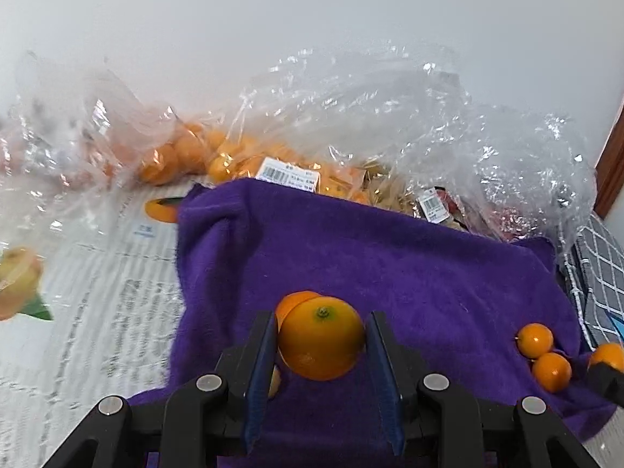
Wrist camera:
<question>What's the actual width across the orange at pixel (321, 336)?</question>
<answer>0.031 metres</answer>
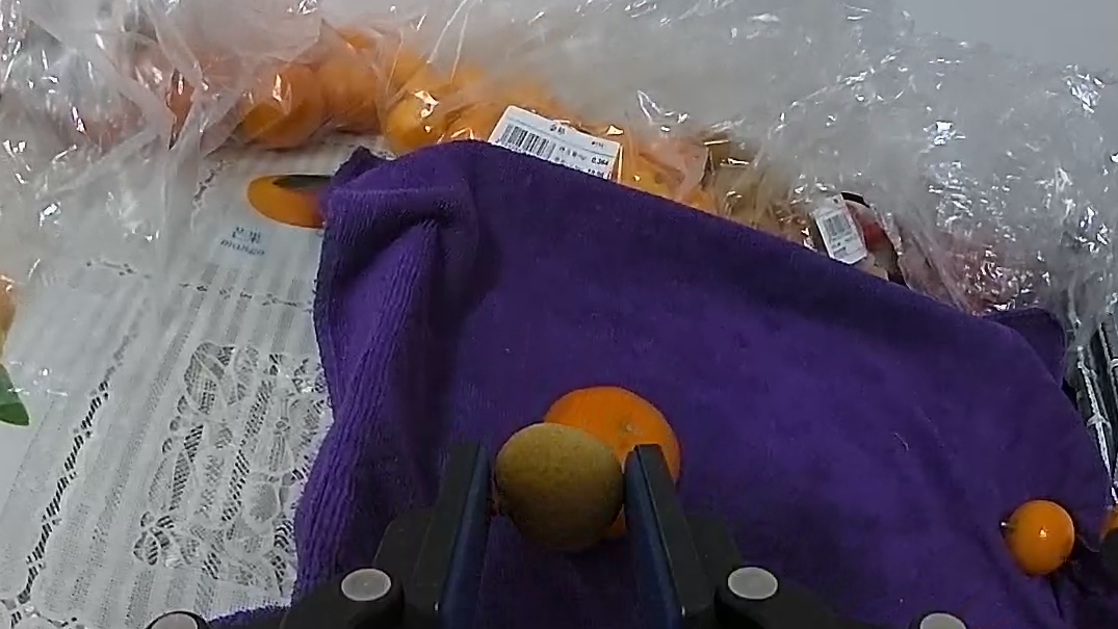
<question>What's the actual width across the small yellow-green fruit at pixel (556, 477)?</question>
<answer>0.026 metres</answer>
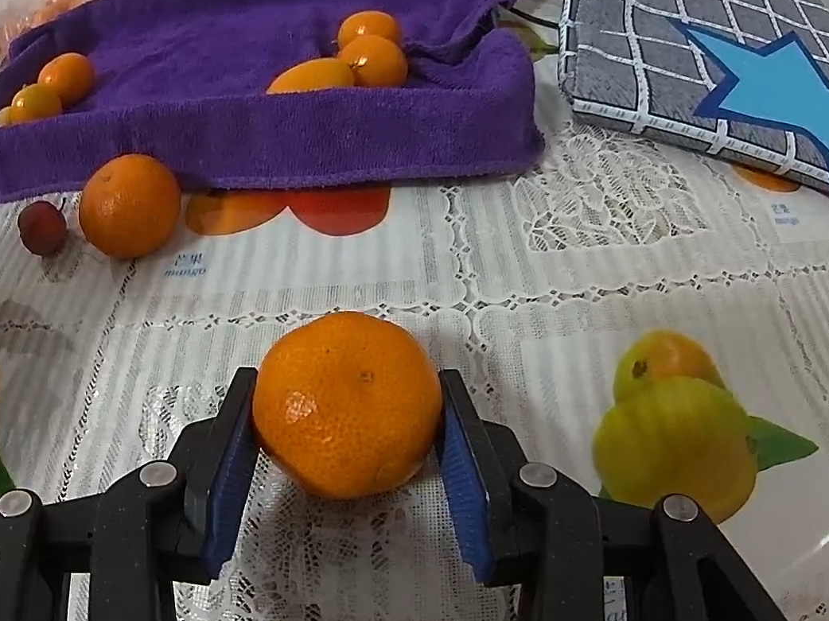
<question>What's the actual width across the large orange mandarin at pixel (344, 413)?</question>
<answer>0.040 metres</answer>
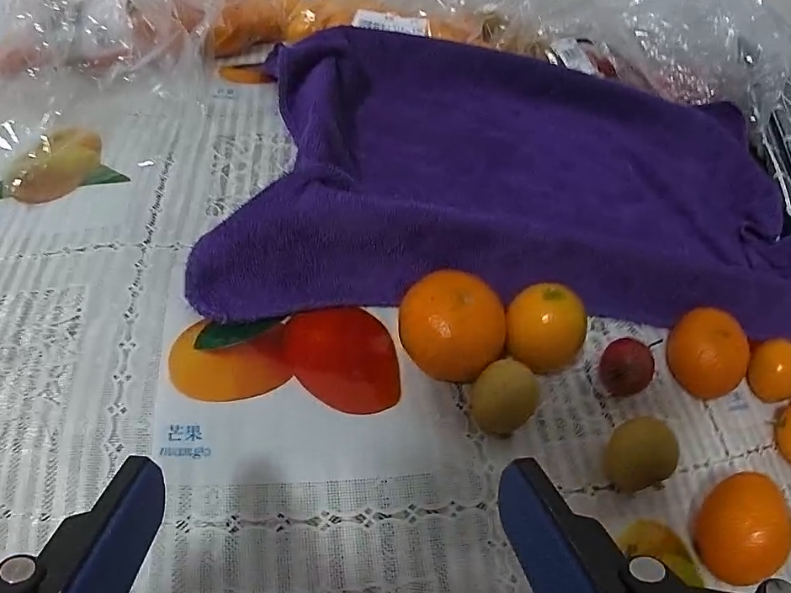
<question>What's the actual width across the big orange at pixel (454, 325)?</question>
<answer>0.039 metres</answer>
